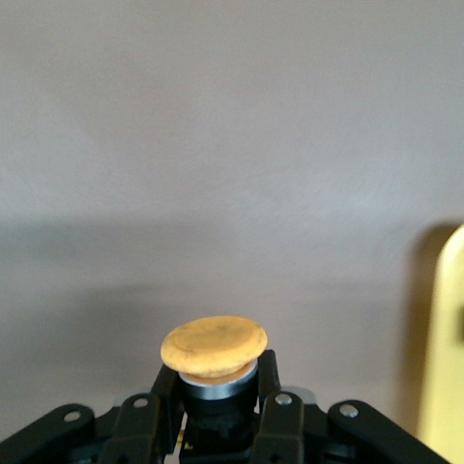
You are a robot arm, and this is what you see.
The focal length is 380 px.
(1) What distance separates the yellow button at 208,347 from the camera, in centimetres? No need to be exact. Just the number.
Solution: 13
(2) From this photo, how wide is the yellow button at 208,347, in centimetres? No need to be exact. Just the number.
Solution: 4
